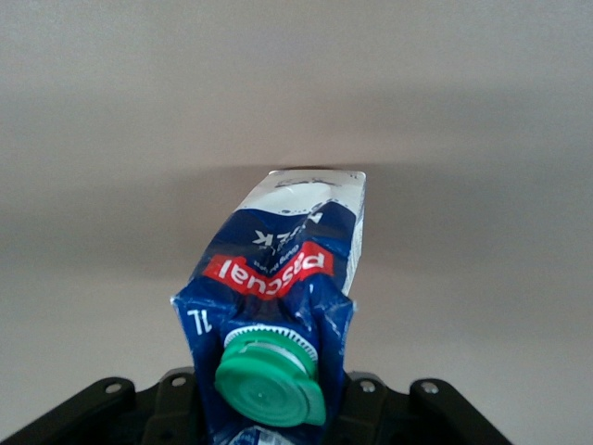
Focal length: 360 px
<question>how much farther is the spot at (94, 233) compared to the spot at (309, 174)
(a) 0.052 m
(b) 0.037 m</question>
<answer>a</answer>
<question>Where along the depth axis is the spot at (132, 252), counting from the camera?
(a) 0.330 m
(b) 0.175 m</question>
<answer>a</answer>
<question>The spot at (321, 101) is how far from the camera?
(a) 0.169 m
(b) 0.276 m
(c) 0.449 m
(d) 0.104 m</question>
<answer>b</answer>
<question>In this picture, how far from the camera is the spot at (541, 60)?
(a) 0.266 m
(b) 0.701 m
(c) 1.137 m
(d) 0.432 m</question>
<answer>a</answer>
